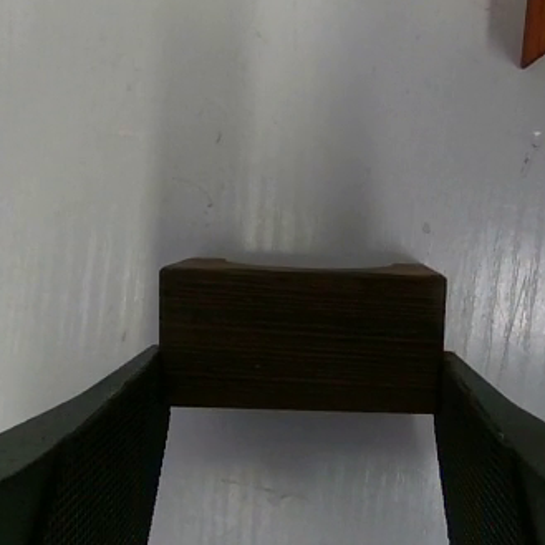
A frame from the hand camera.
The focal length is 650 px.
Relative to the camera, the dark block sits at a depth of 0.135 m.
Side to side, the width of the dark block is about 0.029 m.
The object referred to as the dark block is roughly 0.059 m long.
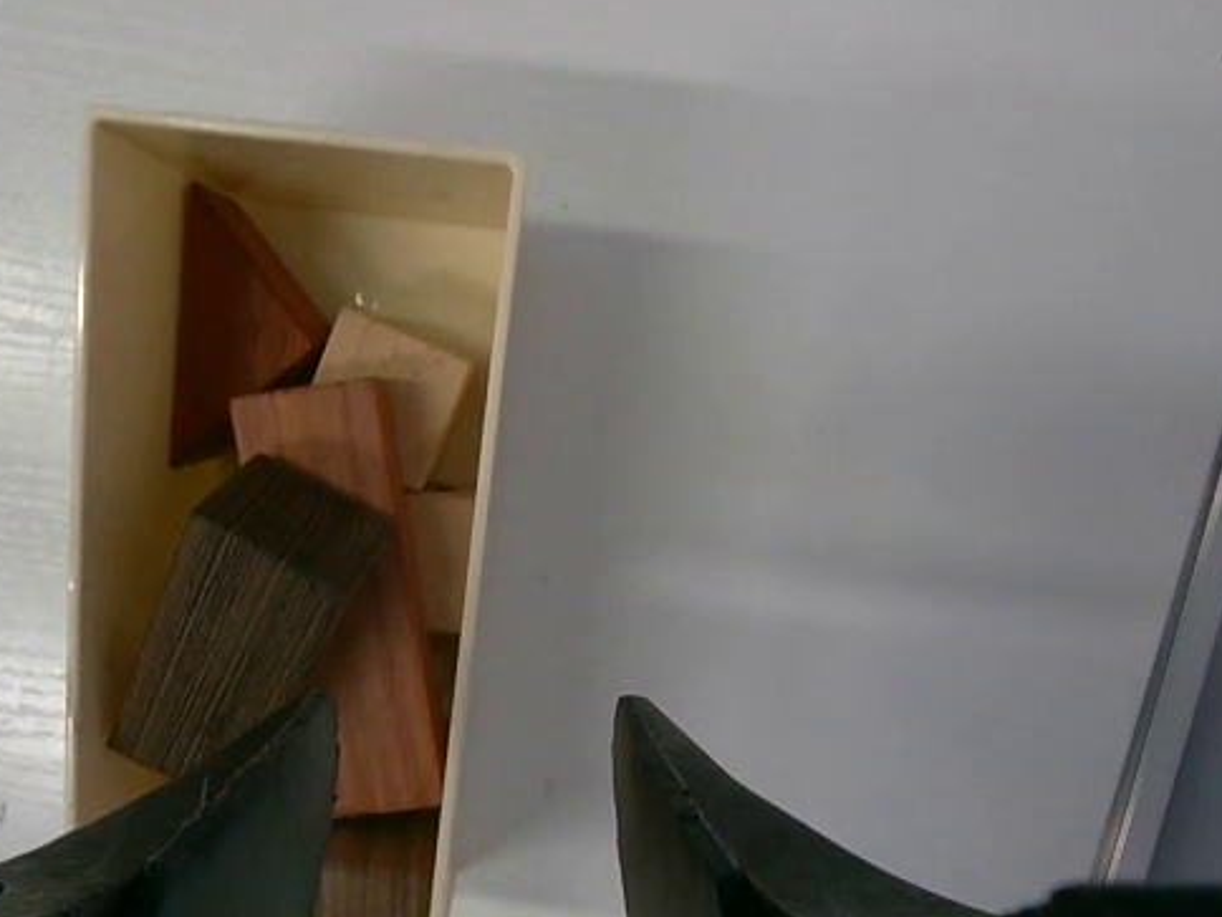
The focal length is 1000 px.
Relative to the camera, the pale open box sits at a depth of 0.177 m.
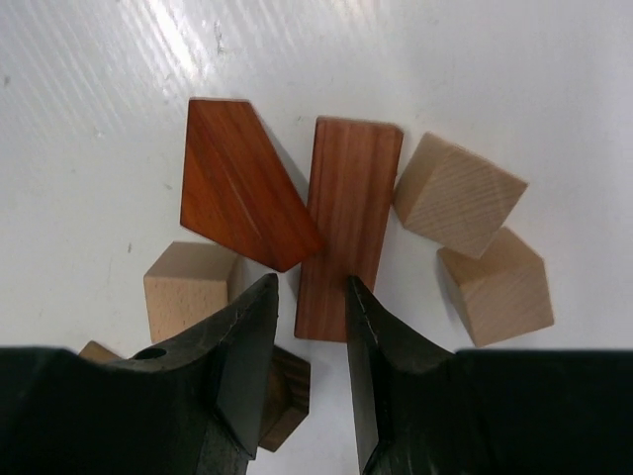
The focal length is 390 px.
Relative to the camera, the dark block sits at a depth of 0.164 m.
